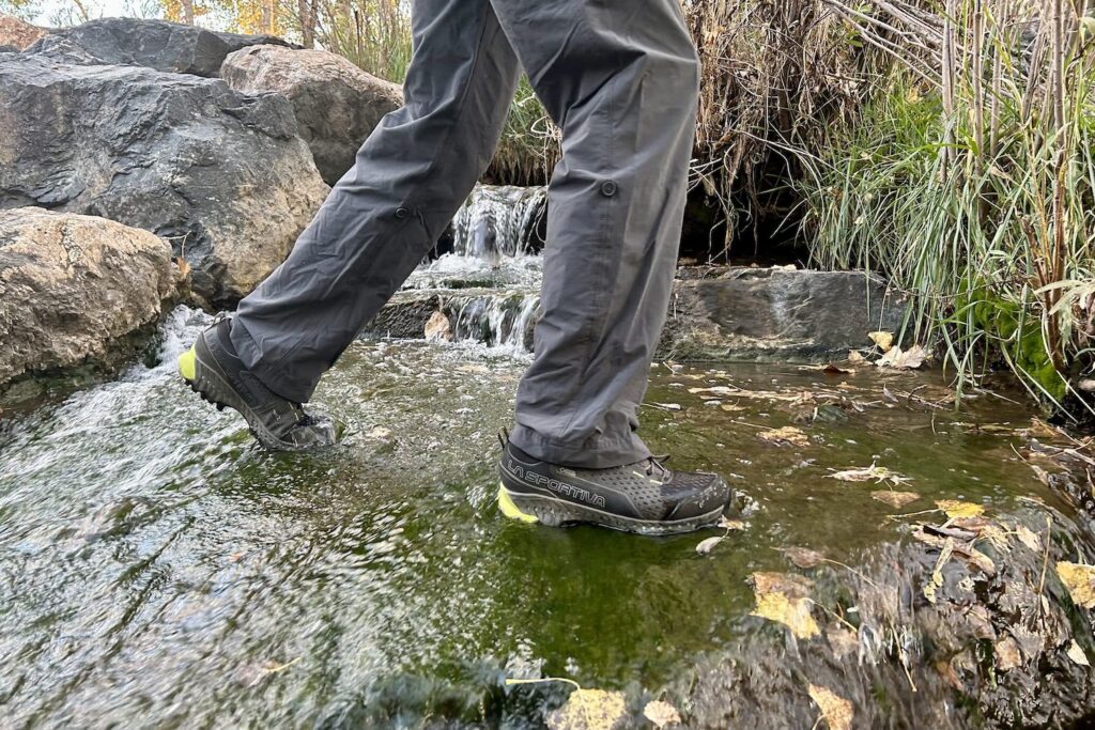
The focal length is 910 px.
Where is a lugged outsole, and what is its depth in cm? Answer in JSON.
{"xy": [590, 515], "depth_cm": 111.9}
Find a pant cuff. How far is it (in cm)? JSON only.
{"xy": [582, 450], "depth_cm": 109.8}
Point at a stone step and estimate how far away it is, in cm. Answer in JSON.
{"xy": [716, 311], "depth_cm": 214.9}
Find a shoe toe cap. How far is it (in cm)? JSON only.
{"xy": [703, 499], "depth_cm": 111.3}
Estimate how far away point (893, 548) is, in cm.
105.1
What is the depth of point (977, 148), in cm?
170.2
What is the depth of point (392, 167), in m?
1.252
